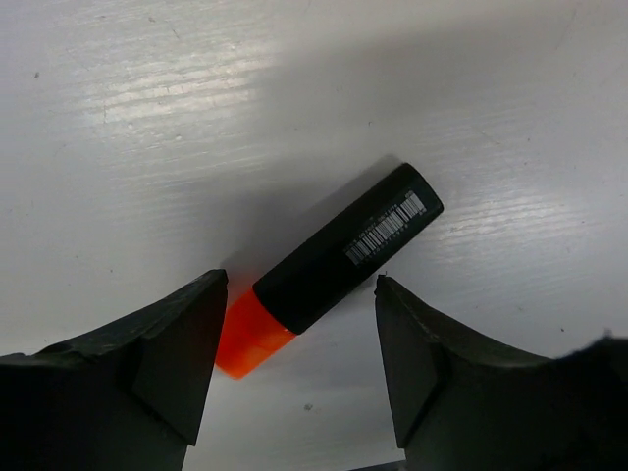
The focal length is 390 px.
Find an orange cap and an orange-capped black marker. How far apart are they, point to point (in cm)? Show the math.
Orange cap: pixel (251, 336), depth ≈ 14.2 cm
Orange-capped black marker: pixel (358, 240), depth ≈ 13.8 cm
Difference in the image plane ≈ 5.2 cm
Depth difference = 14.2 - 13.8 = 0.4 cm
Distance = √(difference in the image plane² + depth difference²) = √(5.2² + 0.4²) = 5.2 cm
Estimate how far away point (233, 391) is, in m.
0.17
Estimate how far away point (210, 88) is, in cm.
13.0
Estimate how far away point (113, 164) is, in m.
0.14
